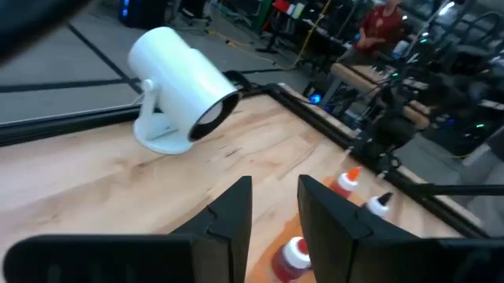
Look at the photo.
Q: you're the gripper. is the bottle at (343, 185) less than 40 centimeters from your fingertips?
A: yep
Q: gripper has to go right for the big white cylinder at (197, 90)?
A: nope
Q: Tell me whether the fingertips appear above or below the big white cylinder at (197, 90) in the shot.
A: The fingertips appear below the big white cylinder at (197, 90) in the shot.
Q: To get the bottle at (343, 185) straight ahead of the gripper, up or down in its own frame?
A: It's down in the gripper's frame.
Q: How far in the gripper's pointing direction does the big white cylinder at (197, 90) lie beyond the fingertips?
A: Still 9.9 inches.
